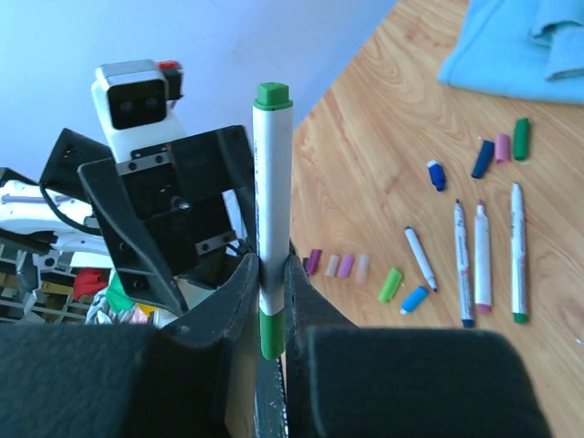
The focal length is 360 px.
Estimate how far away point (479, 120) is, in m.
0.396
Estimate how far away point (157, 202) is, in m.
0.264
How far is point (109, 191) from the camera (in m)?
0.230
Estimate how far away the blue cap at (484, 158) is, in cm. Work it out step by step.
Actual size ~ 4.0 cm
Edge pixels: (477, 178), (490, 142)
Size in pixels = sqrt((490 - 477)**2 + (178 - 142)**2) = 38 px
Depth = focal length * actual size / size in pixels = 360 * 4.0 / 38 = 37.9 cm
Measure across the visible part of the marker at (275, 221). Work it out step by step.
Actual size ~ 1.2 cm
Edge pixels: (255, 221), (289, 221)
Size in pixels = 289 - 255 = 34 px
